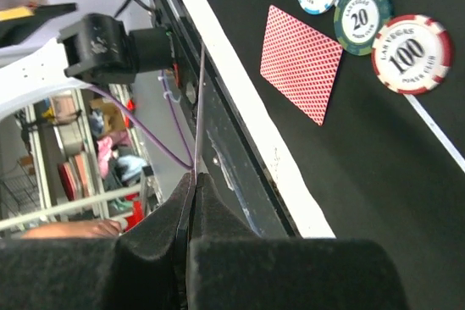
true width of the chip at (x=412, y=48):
3.9 cm
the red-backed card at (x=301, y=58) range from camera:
24.7 cm
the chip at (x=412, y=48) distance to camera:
16.4 cm
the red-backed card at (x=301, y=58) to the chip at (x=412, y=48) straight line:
9.1 cm
